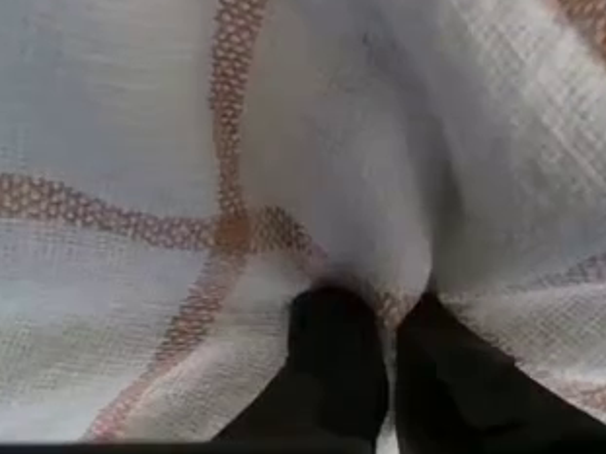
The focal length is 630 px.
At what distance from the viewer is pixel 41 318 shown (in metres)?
0.103

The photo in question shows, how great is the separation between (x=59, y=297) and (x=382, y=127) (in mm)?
58

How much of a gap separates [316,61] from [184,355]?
0.056m

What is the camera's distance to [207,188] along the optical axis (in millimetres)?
100

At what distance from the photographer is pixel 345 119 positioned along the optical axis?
93 mm

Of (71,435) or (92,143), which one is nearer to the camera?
(92,143)

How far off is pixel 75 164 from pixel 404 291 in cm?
5.3

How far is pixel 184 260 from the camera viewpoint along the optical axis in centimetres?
10.4

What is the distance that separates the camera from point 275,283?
10.6 cm

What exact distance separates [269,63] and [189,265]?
0.118ft

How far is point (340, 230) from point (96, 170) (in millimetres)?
38

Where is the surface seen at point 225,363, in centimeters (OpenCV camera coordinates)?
(-1.4, 2.4, 11.1)

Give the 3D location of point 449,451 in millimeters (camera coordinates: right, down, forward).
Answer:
(15, 23, 66)

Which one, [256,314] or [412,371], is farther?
[256,314]

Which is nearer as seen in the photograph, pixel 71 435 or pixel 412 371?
pixel 412 371

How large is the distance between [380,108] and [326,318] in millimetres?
32

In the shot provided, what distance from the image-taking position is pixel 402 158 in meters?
0.094

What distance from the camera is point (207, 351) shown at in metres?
0.111

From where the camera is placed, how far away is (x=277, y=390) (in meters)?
0.067

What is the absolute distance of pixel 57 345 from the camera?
10.6 cm

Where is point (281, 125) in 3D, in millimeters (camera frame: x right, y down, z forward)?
(-3, -15, 95)
